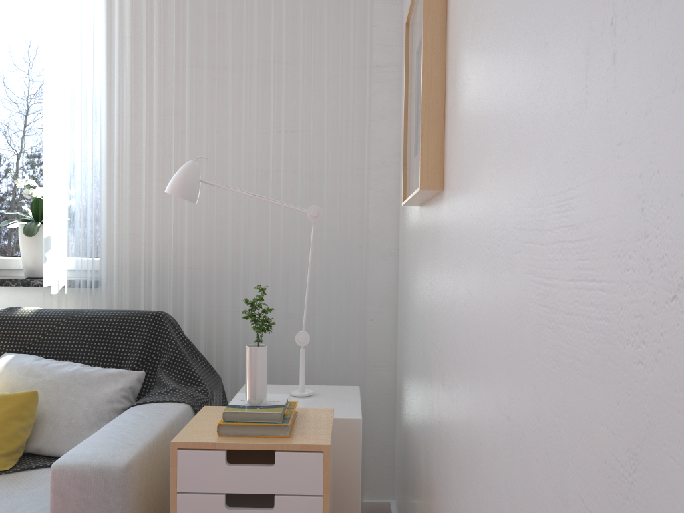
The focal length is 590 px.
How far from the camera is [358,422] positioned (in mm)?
1652

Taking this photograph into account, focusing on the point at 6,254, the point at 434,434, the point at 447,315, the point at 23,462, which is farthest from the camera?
the point at 6,254

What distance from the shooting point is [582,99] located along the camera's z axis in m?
0.51

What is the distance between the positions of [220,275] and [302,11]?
107 cm

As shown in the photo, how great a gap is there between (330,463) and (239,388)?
1088mm

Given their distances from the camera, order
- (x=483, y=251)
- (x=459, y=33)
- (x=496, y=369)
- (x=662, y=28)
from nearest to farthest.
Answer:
(x=662, y=28)
(x=496, y=369)
(x=483, y=251)
(x=459, y=33)

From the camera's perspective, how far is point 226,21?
228cm

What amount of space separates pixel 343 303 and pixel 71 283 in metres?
1.07

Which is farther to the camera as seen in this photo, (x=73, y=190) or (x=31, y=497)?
(x=73, y=190)

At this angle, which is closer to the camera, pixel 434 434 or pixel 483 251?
pixel 483 251

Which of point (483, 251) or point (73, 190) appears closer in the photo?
point (483, 251)

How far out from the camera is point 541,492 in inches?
23.5

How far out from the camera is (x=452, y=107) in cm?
116

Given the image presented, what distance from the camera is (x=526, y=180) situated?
0.67 metres

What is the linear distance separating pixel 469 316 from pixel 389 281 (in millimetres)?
1412

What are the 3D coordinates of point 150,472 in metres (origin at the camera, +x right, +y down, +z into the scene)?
(-0.46, 0.49, 1.42)

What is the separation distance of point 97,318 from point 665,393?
200 cm

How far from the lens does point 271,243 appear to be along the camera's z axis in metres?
2.33

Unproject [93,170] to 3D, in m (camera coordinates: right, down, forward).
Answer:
(-0.96, -0.37, 2.30)

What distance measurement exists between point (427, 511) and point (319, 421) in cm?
33

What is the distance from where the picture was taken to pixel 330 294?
2308mm

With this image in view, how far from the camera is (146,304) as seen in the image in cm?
231

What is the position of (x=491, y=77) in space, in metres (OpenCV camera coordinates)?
(0.21, -0.27, 0.84)
